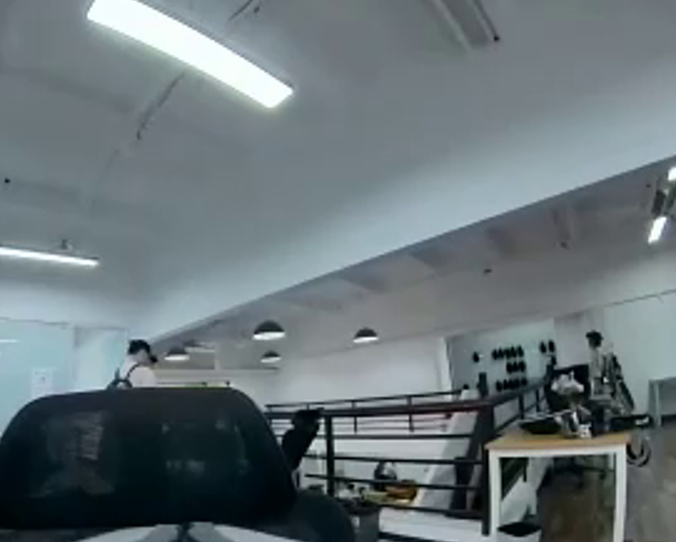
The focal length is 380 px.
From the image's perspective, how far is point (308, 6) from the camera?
2569 millimetres

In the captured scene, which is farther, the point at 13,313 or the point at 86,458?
the point at 13,313

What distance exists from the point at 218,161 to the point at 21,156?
217.6 centimetres

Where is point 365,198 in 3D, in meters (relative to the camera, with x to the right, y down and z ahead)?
(0.245, -0.620, 3.432)

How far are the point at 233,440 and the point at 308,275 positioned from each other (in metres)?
3.259

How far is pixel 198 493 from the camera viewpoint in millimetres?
362

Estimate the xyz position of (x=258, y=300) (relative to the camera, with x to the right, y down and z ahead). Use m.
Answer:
(-0.832, 0.311, 4.006)

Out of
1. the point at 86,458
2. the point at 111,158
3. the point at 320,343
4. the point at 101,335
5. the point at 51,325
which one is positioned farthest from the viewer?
the point at 320,343

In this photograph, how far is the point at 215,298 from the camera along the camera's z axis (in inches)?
171.37

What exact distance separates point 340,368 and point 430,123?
515.8cm

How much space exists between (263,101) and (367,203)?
1.406m

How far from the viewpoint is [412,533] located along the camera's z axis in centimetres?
254.0

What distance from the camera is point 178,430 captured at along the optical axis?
383 millimetres

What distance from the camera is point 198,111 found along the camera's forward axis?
10.903 feet

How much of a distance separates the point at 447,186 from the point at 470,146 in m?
0.338

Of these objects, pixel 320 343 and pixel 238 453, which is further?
pixel 320 343

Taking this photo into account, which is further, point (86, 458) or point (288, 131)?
point (288, 131)

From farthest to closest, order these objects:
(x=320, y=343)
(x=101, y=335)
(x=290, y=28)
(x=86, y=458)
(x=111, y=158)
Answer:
(x=320, y=343) > (x=101, y=335) > (x=111, y=158) > (x=290, y=28) > (x=86, y=458)

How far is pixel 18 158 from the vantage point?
3002 mm

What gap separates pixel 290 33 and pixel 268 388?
5565 millimetres

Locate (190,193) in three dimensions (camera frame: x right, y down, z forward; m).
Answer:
(-1.776, -1.029, 4.527)

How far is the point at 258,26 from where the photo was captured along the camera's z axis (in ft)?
8.602

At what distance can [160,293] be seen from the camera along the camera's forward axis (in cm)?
510.4
